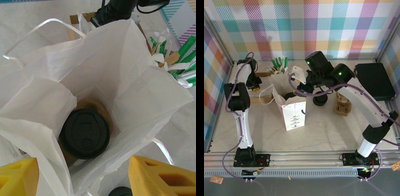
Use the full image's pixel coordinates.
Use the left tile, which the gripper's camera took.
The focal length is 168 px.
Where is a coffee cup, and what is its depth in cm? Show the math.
Position in the image: (85, 133)
Endpoints: (73, 157), (98, 112)
Apparent size = sqrt((98 - 73)^2 + (157 - 112)^2) = 51 px
Real size ≈ 8.7 cm
Distance from the camera = focal length * real size / apparent size = 168 * 8.7 / 51 = 28.7 cm
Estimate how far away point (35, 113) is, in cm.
20.2
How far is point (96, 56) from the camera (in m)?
0.234
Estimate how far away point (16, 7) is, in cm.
54.0
